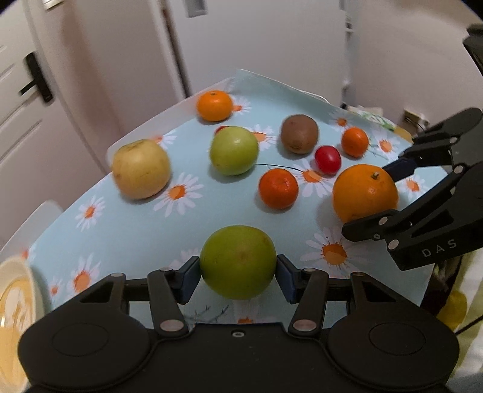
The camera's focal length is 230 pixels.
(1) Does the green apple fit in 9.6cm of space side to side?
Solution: Yep.
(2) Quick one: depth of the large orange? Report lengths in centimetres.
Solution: 15.4
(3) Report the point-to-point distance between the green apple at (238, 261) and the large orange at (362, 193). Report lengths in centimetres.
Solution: 10.8
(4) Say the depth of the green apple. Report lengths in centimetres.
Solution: 12.3
